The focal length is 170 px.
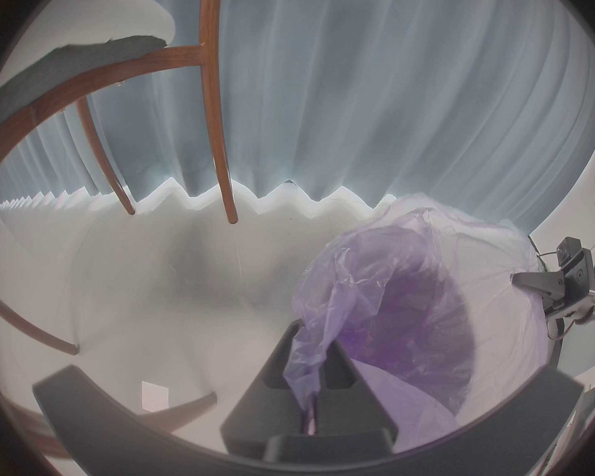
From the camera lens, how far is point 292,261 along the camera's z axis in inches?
17.40

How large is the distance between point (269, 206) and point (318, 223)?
166 mm

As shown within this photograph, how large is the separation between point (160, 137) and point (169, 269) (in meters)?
0.360

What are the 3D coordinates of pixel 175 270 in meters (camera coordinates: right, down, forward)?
(-0.304, 0.082, 0.374)

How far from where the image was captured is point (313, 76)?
0.309 metres

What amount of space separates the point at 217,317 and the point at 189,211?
33.1 centimetres

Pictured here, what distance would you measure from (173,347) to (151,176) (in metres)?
0.483

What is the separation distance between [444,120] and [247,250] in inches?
28.31

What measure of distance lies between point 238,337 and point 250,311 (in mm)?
62

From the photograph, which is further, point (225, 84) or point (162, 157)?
point (162, 157)

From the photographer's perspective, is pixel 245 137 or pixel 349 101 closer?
pixel 349 101

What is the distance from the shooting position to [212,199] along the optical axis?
52.0 centimetres

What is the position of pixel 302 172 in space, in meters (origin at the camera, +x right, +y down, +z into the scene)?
(0.016, -0.202, 0.508)

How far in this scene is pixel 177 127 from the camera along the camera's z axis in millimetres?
309

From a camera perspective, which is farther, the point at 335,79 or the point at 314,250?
the point at 314,250

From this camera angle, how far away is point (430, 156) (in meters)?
0.462

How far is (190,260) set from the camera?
396 mm

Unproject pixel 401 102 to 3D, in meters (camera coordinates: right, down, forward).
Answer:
(0.265, -0.351, 0.323)

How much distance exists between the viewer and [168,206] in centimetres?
47.6

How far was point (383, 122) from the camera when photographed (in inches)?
15.25

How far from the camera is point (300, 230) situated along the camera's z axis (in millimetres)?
504
